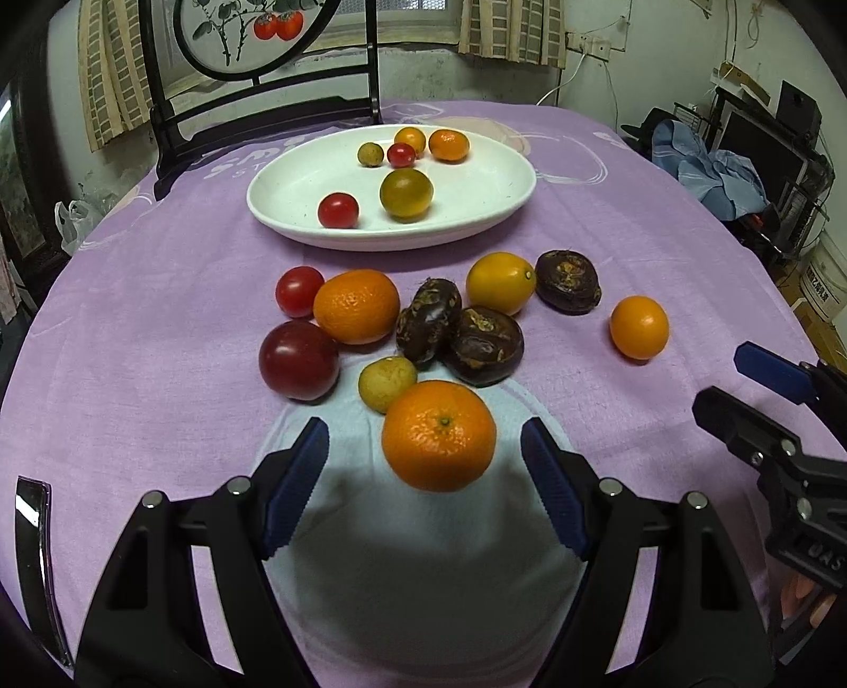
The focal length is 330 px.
In top-left-origin pixel coordinates, is the y of the mandarin at pixel x=438, y=435 minus the y of the orange fruit at pixel x=639, y=327 positive or negative?
Positive.
If this photo were rotated 90 degrees counterclockwise, would the small greenish fruit at pixel x=388, y=384 be below or above the orange fruit at pixel x=639, y=327?
Below.
If the orange fruit at pixel x=639, y=327 were moved slightly leftward in the frame, would it get farther from the mandarin at pixel x=438, y=435 in the image?
No.
